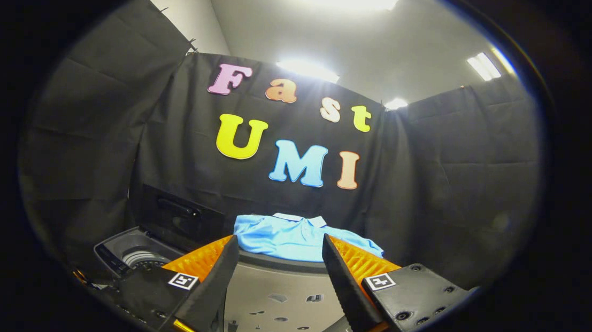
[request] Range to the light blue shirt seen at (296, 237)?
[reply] 41 centimetres
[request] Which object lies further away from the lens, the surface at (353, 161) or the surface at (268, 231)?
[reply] the surface at (353, 161)
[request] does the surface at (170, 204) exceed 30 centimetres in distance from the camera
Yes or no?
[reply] yes
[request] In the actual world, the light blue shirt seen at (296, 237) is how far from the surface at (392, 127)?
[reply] 126 centimetres
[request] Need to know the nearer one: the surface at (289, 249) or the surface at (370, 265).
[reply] the surface at (370, 265)
